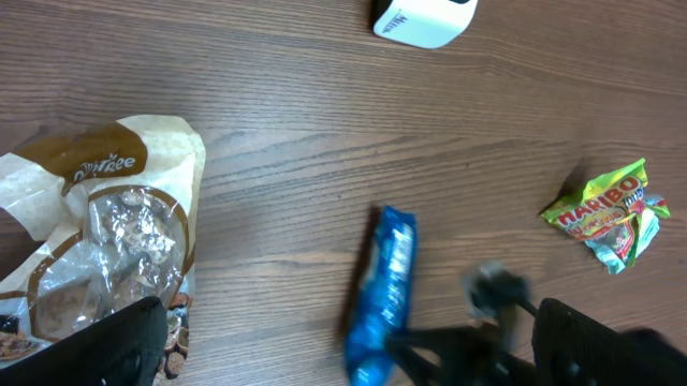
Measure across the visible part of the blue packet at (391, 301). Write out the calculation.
True span ≈ 5.2 cm
Edge pixels: (358, 292), (409, 306)
Span in pixels = sqrt((409 - 358)^2 + (306 - 292)^2) = 53 px
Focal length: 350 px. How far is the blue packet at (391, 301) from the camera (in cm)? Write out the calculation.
Depth = focal length * true span / span in pixels = 350 * 5.2 / 53 = 34.3 cm
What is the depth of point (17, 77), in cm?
25.7
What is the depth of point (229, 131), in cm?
31.6
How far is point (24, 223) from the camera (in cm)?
25.9
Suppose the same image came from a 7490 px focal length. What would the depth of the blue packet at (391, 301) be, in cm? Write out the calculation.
Depth = focal length * true span / span in pixels = 7490 * 5.2 / 53 = 734.9 cm
